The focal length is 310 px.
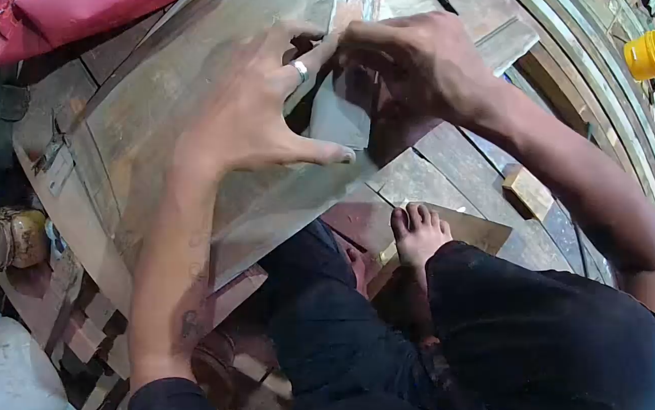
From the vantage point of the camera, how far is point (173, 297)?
24.9 cm

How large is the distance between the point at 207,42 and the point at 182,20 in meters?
0.058

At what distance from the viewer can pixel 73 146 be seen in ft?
0.942

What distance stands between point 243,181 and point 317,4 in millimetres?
199

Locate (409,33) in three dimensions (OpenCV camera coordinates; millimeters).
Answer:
(60, -121, 192)

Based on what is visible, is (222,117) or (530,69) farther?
(530,69)

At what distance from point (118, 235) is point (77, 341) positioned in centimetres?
37.2

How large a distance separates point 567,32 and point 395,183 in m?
0.968

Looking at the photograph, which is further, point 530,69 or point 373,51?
point 530,69

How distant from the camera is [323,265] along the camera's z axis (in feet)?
1.625

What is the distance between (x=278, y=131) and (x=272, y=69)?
52 millimetres

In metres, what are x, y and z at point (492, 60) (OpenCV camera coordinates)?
(0.191, -0.163, 0.290)

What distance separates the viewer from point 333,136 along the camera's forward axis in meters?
0.263

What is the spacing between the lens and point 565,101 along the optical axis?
33.38 inches

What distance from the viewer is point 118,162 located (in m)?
0.285

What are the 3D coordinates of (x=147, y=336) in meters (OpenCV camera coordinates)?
(-0.176, 0.132, 0.250)

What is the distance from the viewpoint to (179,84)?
0.277 meters

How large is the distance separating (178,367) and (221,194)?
0.616 ft

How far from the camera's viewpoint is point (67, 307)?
1.248 feet

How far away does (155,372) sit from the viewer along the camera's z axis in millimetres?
255
